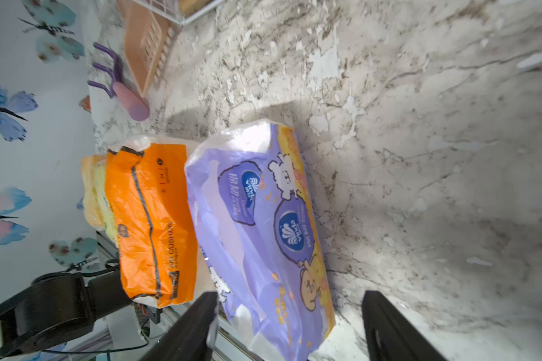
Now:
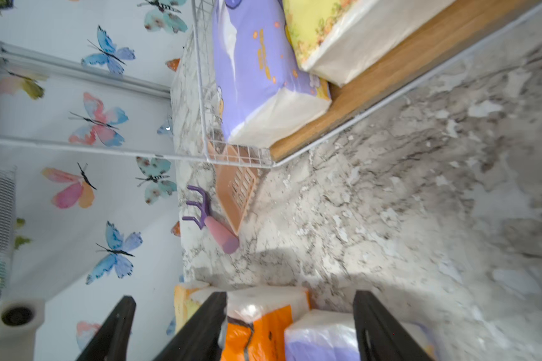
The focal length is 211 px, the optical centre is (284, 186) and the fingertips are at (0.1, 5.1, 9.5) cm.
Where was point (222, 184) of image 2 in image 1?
[132, 43]
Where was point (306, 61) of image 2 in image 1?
out of view
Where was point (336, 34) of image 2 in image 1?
out of view
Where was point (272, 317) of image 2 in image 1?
[164, 149]
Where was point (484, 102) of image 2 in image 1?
out of view
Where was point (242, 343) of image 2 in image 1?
[131, 165]
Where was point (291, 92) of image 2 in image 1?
out of view
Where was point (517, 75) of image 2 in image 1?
out of view
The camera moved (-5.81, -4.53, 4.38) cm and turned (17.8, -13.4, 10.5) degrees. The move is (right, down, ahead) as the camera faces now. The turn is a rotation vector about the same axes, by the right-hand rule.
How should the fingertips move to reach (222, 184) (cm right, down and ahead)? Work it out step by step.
Match in image 1: (132, 43)
Lens distortion: small, but non-square pixels can throw off triangulation
Estimated depth ≈ 31.6 cm
Right of the camera ≈ -9.4 cm
Down from the camera ≈ -0.2 cm
Offset = (right, down, depth) - fingertips = (-9.4, -0.2, 31.6) - (0.1, 5.1, 9.5) = (-9.5, -5.3, 22.1) cm
Between the fingers? no
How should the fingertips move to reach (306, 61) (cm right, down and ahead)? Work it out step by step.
Match in image 1: out of view, so can't triangulate
Estimated depth ≈ 12.7 cm
Right of the camera ≈ 1.3 cm
Down from the camera ≈ -7.0 cm
Offset = (right, down, depth) - fingertips = (1.3, -7.0, 12.7) - (0.1, 5.1, 9.5) = (1.2, -12.1, 3.2) cm
Between the fingers? no
